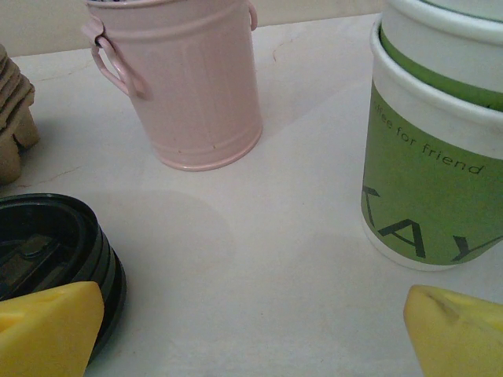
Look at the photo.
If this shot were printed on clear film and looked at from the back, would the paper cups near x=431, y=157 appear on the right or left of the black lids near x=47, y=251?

left

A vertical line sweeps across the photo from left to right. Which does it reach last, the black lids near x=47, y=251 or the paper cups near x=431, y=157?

the paper cups

